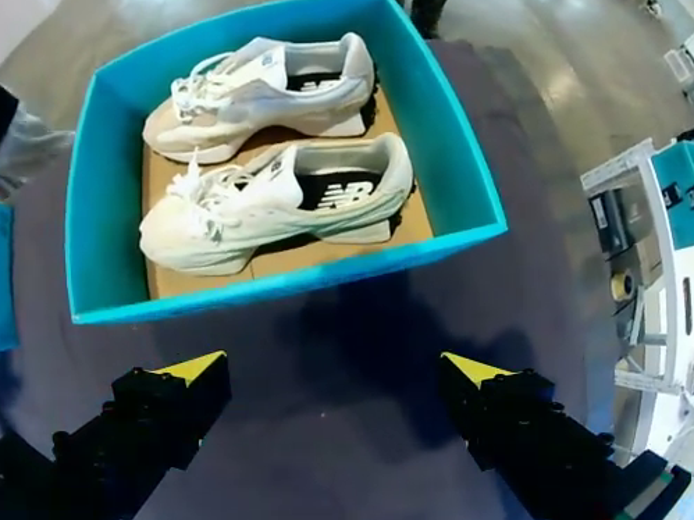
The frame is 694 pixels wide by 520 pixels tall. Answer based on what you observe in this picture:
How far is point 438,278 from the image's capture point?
0.33 m

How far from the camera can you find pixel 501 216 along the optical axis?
0.20 m

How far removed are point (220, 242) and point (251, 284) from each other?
8.5 centimetres

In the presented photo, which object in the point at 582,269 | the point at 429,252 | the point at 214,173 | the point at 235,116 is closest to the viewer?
the point at 429,252

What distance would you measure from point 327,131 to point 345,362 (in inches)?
10.55

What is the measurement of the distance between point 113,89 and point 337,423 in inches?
19.82

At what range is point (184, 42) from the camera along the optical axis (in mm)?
223

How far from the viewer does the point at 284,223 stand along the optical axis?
0.732ft

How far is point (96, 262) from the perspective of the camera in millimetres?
215

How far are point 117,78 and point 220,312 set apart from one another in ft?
1.07

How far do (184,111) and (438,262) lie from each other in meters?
0.33

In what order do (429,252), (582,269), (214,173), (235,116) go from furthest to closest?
(582,269) → (235,116) → (214,173) → (429,252)

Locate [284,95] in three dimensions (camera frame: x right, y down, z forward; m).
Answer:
(-0.057, -0.154, 0.239)

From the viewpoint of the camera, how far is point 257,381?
0.998 feet

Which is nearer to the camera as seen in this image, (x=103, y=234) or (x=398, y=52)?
(x=103, y=234)

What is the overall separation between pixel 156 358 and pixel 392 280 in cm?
30.8

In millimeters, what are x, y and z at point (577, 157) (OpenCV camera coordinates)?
(1411, -602, 1286)

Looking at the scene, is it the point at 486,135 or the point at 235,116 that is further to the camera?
the point at 486,135

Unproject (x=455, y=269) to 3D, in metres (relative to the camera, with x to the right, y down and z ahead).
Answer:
(0.130, 0.011, 0.334)

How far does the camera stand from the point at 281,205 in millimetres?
206

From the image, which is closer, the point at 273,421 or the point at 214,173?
the point at 214,173

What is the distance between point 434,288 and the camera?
33.0 centimetres

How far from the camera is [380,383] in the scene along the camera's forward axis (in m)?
0.31
